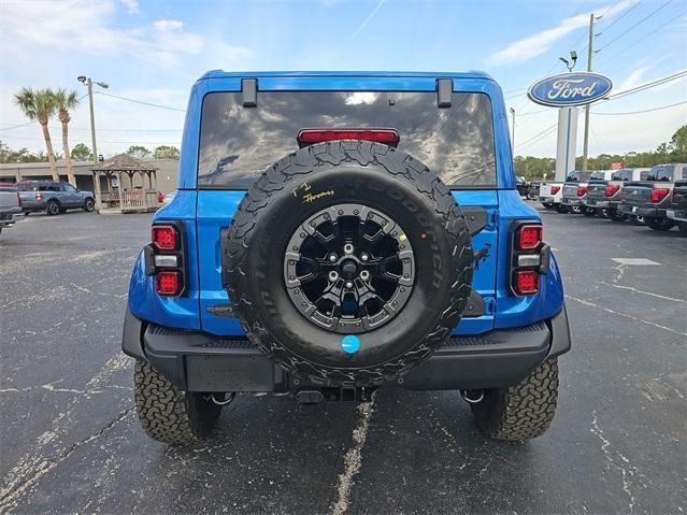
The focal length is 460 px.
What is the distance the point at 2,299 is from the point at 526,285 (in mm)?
6817

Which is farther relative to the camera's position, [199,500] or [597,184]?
[597,184]

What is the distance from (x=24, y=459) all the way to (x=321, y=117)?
258 centimetres

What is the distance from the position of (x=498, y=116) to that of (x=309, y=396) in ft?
5.82

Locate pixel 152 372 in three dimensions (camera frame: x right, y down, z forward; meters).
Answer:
(-1.04, 0.63, 2.54)

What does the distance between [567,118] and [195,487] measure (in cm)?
3027

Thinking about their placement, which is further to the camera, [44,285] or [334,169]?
[44,285]

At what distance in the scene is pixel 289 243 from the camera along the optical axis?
193cm

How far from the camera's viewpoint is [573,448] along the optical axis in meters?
2.77

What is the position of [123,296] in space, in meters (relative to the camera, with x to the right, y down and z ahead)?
(-3.03, 0.53, 6.38)

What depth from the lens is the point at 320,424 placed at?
3039 mm

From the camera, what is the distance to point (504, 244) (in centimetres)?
230

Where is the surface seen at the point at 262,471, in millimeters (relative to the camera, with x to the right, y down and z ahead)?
(-443, 1175, 2553)

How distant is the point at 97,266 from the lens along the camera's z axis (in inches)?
341

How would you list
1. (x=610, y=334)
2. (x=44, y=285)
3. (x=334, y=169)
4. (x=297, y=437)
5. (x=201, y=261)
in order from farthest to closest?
(x=44, y=285)
(x=610, y=334)
(x=297, y=437)
(x=201, y=261)
(x=334, y=169)

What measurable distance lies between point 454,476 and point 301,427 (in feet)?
3.28

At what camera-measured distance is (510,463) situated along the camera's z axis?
2616mm

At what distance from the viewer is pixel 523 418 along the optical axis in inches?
102

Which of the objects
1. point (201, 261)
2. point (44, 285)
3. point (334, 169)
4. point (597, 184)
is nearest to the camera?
point (334, 169)

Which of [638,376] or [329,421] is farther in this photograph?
[638,376]

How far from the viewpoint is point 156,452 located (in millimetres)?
2745

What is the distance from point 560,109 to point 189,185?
29695mm

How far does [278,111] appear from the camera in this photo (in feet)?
8.26
